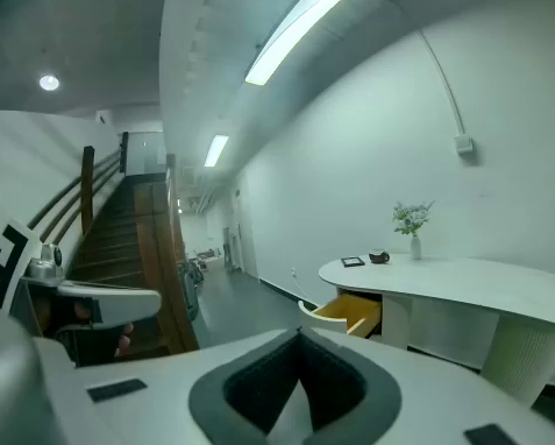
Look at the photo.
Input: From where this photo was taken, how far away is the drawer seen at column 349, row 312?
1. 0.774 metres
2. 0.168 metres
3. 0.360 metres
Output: 1
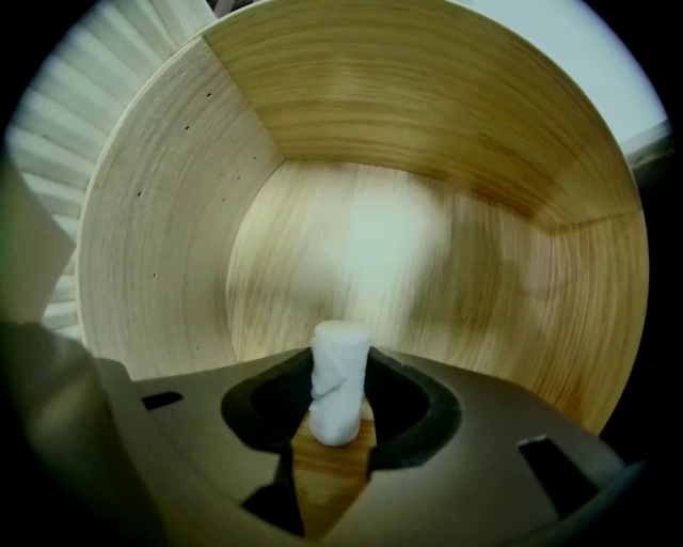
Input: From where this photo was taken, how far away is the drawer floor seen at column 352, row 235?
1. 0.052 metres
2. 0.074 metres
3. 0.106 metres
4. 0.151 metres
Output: 3
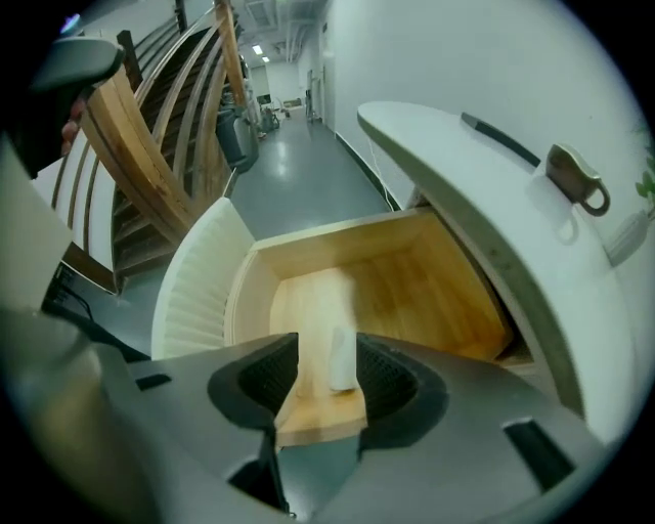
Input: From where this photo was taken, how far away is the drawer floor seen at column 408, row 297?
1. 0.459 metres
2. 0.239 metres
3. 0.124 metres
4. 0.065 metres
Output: 2
